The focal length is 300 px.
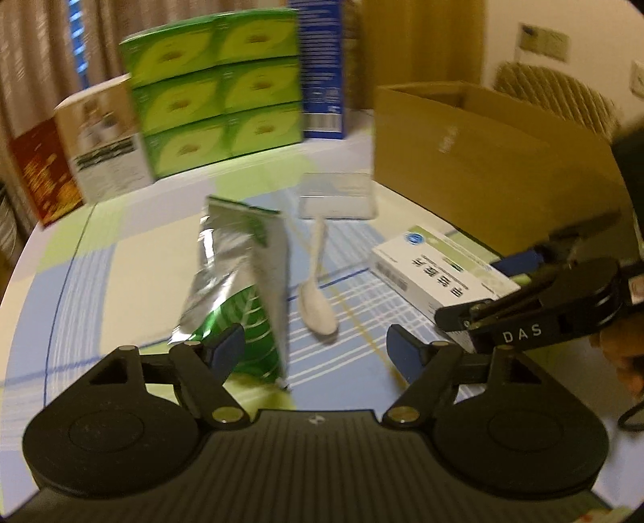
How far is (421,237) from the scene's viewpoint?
0.843ft

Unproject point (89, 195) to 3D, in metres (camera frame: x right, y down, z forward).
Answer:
(-0.367, -0.099, 0.378)

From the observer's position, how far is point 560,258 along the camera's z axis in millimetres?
163

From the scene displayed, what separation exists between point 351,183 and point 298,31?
0.29 m

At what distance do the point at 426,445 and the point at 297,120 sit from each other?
504mm

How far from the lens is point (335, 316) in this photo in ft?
0.74

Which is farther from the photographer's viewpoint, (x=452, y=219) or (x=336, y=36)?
(x=336, y=36)

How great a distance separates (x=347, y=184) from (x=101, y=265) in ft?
1.00

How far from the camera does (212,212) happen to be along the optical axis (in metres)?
0.26

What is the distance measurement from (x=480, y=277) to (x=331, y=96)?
395 millimetres

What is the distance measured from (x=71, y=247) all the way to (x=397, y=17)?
2.649 feet

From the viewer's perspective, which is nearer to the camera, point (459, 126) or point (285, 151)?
point (459, 126)

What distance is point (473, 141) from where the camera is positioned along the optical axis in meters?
0.24

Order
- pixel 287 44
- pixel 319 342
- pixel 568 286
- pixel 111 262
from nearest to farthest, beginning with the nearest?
pixel 568 286 < pixel 319 342 < pixel 111 262 < pixel 287 44

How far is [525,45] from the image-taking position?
55.7 centimetres

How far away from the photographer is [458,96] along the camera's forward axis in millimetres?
390

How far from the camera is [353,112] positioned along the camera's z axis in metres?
0.65

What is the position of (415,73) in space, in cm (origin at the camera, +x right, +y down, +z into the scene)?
(26.0, -48.2, 65.7)

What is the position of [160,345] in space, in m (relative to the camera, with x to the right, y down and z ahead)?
(-0.124, 0.071, 0.209)

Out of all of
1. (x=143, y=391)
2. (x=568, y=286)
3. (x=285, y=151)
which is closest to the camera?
(x=143, y=391)

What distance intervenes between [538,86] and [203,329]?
0.94 meters

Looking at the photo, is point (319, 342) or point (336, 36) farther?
point (336, 36)

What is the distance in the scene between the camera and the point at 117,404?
2.13 inches
